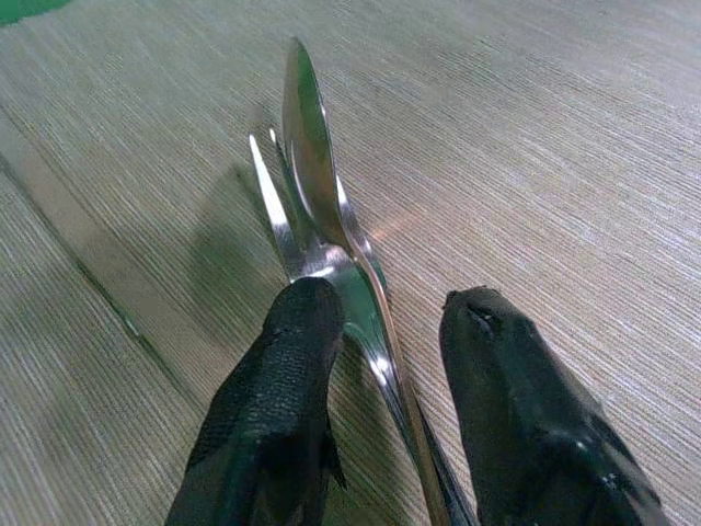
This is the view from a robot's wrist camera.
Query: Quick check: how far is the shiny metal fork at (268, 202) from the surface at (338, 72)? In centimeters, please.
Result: 7.0 centimeters
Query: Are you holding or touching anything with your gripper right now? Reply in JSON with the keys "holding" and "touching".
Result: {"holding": null, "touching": "unclear"}
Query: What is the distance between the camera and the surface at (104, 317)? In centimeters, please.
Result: 13.0 centimeters
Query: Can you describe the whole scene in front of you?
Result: A shiny metal spoon lies on top of a metal fork on a beige-grey surface with a fine ribbed texture. My two black gripper fingers reach in from the bottom, one on either side of the handles. A bit of green shows in the top left corner.
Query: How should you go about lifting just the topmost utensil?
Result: Grip it lightly by its thin handle and lift slowly so that the piece underneath isn't dragged along.
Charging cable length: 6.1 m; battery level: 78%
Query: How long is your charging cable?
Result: 6.1 m
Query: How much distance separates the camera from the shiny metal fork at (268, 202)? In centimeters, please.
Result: 15.0 centimeters
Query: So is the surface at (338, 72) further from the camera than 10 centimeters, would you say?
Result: yes
